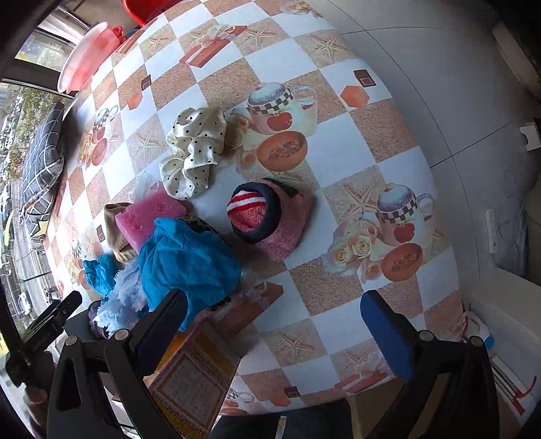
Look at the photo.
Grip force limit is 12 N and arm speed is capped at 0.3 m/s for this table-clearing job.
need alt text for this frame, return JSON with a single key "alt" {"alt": "Top-down view of a table with a printed checked cloth, holding several soft items and crumpled plastic, with black gripper fingers at the bottom"}
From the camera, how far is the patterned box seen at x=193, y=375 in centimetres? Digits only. 16.2
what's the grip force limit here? The grip force limit is 12 N.
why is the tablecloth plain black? It isn't plain black; it has a checked pattern with printed cups and starfish.
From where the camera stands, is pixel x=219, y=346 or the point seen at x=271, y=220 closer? point seen at x=271, y=220
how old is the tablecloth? Can't tell from a photo.
